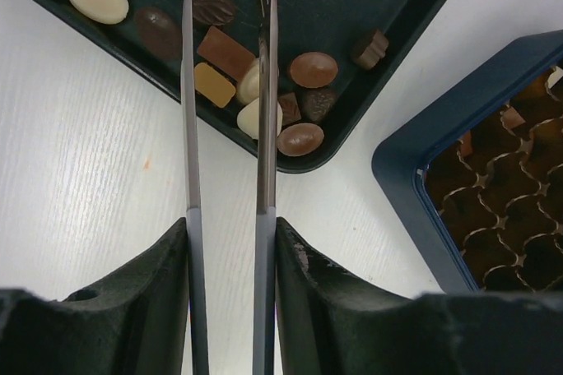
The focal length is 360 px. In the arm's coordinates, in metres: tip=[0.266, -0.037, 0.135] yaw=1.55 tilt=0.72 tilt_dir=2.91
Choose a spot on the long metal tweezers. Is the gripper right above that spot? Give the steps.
Long metal tweezers: pixel (193, 215)
Where the gripper would land: (203, 173)
Gap right in the image ≈ -0.016 m
Gap up in the image ≈ 0.007 m, ignoring height (the point only appears below the landing spot because of the viewpoint)
Image right, in the arm's axes = (cos(yaw), sin(yaw)) = (cos(1.55), sin(1.55)) = (0.021, 1.000)
Image up, in the arm's axes = (-sin(yaw), cos(yaw)) = (-1.000, 0.021)
Move = gap right · image right + gap up · image up = -0.016 · (0.021, 1.000) + 0.007 · (-1.000, 0.021) = (-0.007, -0.016) m
Target = tip + move = (0.266, -0.037) + (-0.007, -0.016) = (0.259, -0.053) m
Length of the move = √((-0.007)² + (-0.016)²) = 0.017 m
Lined up (within 0.02 m)? 0.017 < 0.02, so yes
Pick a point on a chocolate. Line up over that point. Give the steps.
Chocolate: pixel (157, 27)
Where the gripper would land: (203, 173)
Gap right in the image ≈ -0.029 m
Gap up in the image ≈ 0.100 m
Image right, in the arm's axes = (cos(yaw), sin(yaw)) = (cos(1.55), sin(1.55)) = (0.021, 1.000)
Image up, in the arm's axes = (-sin(yaw), cos(yaw)) = (-1.000, 0.021)
Move = gap right · image right + gap up · image up = -0.029 · (0.021, 1.000) + 0.100 · (-1.000, 0.021) = (-0.101, -0.027) m
Target = tip + move = (0.266, -0.037) + (-0.101, -0.027) = (0.165, -0.064) m
Length of the move = √((-0.101)² + (-0.027)²) = 0.105 m
Lined up before the move (within 0.02 m)? 0.105 ≥ 0.02, so no
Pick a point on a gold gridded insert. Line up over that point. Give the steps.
Gold gridded insert: pixel (504, 177)
Where the gripper would land: (203, 173)
Gap right in the image ≈ 0.246 m
Gap up in the image ≈ -0.008 m
Image right, in the arm's axes = (cos(yaw), sin(yaw)) = (cos(1.55), sin(1.55)) = (0.021, 1.000)
Image up, in the arm's axes = (-sin(yaw), cos(yaw)) = (-1.000, 0.021)
Move = gap right · image right + gap up · image up = 0.246 · (0.021, 1.000) + (-0.008) · (-1.000, 0.021) = (0.013, 0.246) m
Target = tip + move = (0.266, -0.037) + (0.013, 0.246) = (0.279, 0.209) m
Length of the move = √(0.013² + 0.246²) = 0.246 m
Lined up before the move (within 0.02 m)? 0.246 ≥ 0.02, so no
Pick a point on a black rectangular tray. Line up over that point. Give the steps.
Black rectangular tray: pixel (329, 11)
Where the gripper would land: (203, 173)
Gap right in the image ≈ 0.096 m
Gap up in the image ≈ 0.120 m
Image right, in the arm's axes = (cos(yaw), sin(yaw)) = (cos(1.55), sin(1.55)) = (0.021, 1.000)
Image up, in the arm's axes = (-sin(yaw), cos(yaw)) = (-1.000, 0.021)
Move = gap right · image right + gap up · image up = 0.096 · (0.021, 1.000) + 0.120 · (-1.000, 0.021) = (-0.118, 0.099) m
Target = tip + move = (0.266, -0.037) + (-0.118, 0.099) = (0.148, 0.062) m
Length of the move = √((-0.118)² + 0.099²) = 0.154 m
Lined up before the move (within 0.02 m)? 0.154 ≥ 0.02, so no
